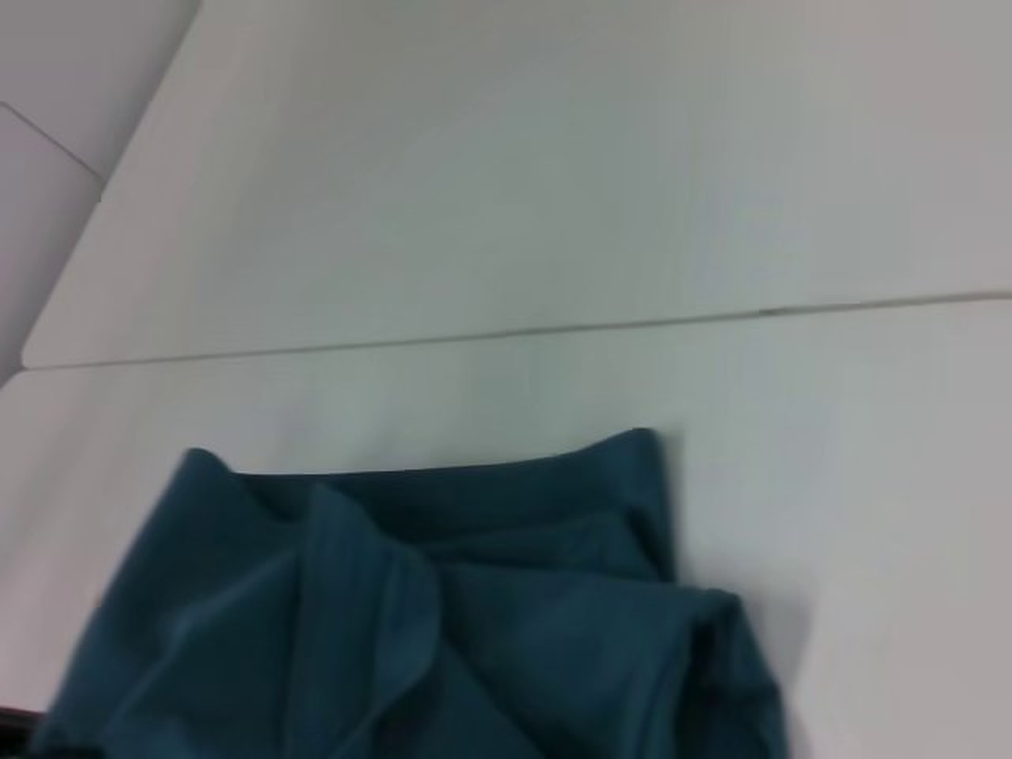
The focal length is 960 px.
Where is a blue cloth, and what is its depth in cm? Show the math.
Location: (490, 612)
Edge pixels: (106, 594), (729, 594)
Apparent span = 729 - 106 = 623 px
Actual span ≈ 28.7 cm
Depth = focal length · actual span / apparent span = 960 · 28.7 / 623 = 44.2 cm
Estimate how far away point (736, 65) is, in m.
0.541
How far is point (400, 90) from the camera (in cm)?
72.8
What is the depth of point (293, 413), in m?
0.605
